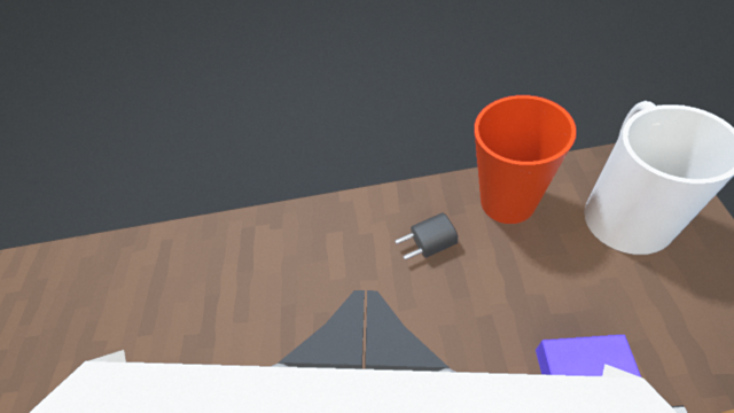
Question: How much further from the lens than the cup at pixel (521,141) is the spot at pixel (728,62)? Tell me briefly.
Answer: The spot at pixel (728,62) is 928 millimetres farther back.

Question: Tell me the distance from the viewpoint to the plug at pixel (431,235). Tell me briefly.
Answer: Depth: 373 millimetres.

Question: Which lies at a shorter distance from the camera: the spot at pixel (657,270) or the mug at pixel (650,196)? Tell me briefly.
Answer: Looks like the mug at pixel (650,196).

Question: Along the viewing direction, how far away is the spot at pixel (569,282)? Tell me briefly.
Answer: Approximately 353 millimetres.

